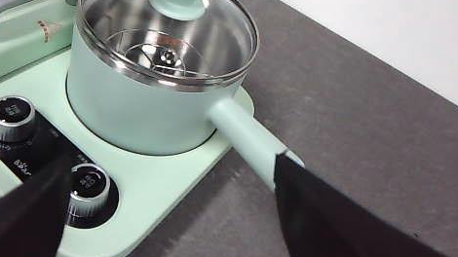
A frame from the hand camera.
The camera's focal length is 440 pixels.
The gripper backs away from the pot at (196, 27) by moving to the left.
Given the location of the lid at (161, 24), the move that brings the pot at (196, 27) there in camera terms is 0.030 meters to the left, 0.001 meters up and 0.014 meters back.
